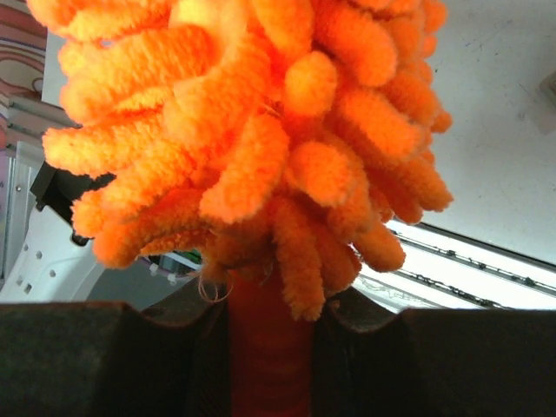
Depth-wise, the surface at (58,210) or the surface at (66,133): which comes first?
The surface at (66,133).
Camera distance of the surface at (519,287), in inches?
11.0 inches.
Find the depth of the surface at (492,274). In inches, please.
11.3 inches.
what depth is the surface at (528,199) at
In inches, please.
10.6 inches.
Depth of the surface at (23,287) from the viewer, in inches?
10.8 inches.
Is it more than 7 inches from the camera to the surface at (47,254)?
Yes.
